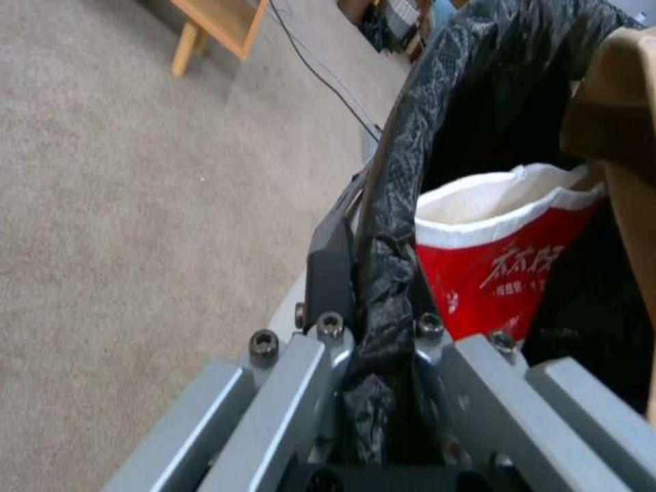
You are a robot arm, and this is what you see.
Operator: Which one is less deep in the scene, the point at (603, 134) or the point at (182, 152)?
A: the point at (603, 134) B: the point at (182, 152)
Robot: A
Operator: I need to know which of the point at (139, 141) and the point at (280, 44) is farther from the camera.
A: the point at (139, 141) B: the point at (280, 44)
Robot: B
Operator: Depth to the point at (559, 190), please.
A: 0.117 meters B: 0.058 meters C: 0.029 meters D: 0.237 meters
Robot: A
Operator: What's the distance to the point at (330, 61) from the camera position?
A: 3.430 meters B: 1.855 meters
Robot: B
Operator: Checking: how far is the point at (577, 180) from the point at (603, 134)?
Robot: 0.014 meters.
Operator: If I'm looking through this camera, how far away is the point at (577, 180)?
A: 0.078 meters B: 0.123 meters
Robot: B
